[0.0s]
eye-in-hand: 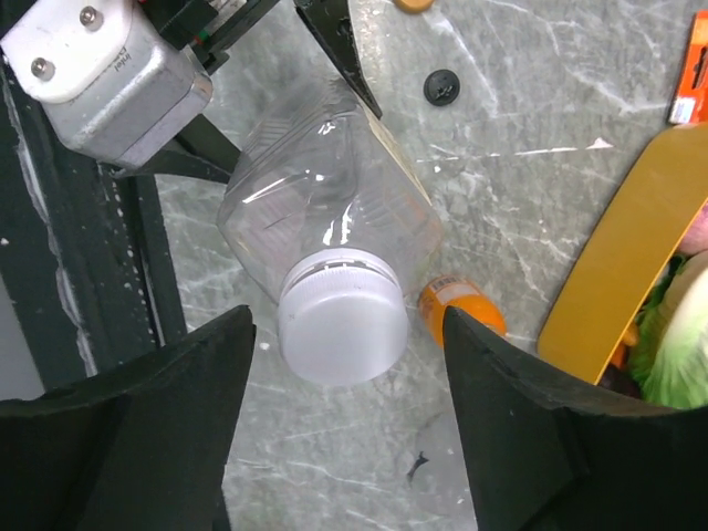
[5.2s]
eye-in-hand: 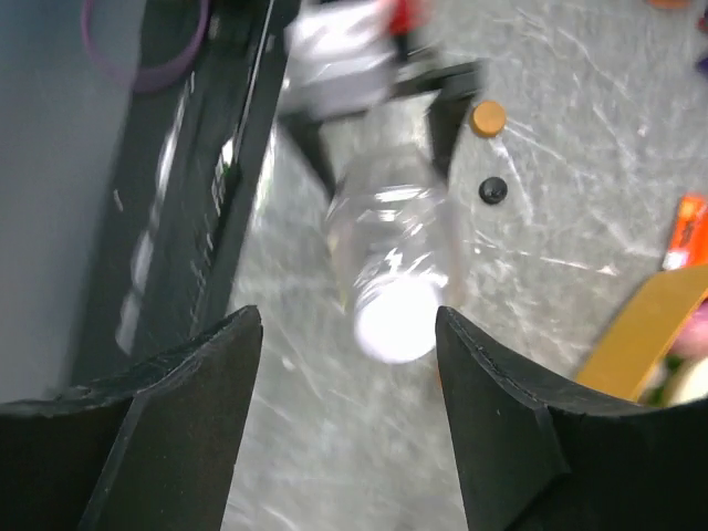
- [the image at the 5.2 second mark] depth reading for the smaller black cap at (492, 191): 49.3 cm
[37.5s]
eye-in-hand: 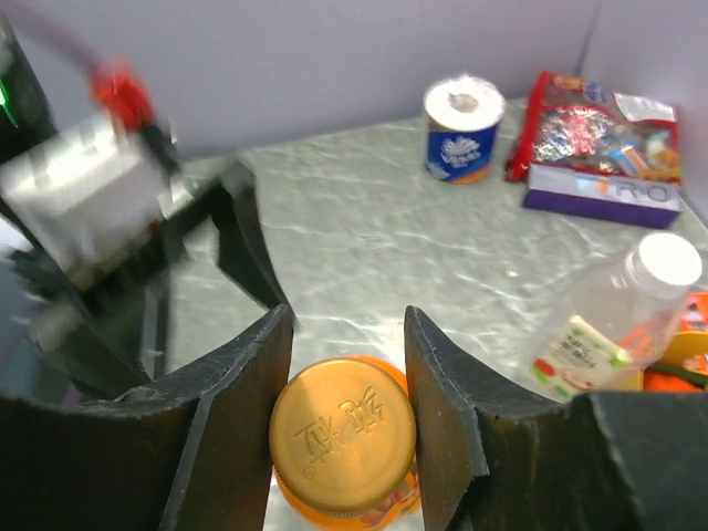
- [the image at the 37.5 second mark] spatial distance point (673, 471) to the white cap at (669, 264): 31.4 cm
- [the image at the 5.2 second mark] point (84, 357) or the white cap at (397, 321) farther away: point (84, 357)
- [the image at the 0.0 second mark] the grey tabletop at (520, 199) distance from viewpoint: 42.6 cm
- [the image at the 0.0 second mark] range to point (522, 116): 40.1 cm
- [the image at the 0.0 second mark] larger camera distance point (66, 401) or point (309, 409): point (309, 409)
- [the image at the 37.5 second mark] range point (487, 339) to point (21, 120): 45.8 cm
